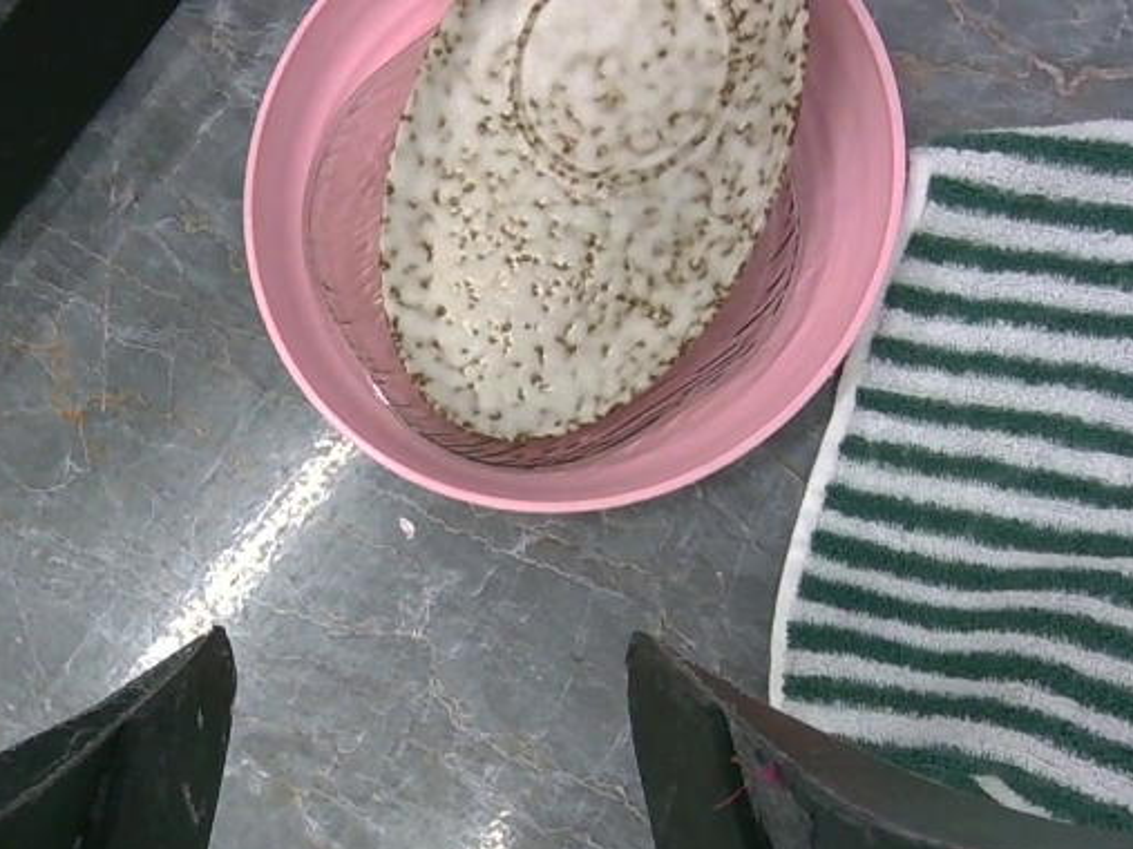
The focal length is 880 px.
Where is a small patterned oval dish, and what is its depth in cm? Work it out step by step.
Position in the image: (591, 155)
Edges: (383, 221), (765, 221)
Span in pixels = 765 − 383 = 382 px
True span ≈ 11.5 cm
Distance from the camera = focal length × true span ÷ span in pixels = 880 × 11.5 ÷ 382 = 26.5 cm
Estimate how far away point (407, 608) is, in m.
0.30
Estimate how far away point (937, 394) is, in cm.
26.3
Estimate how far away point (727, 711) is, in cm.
10.4
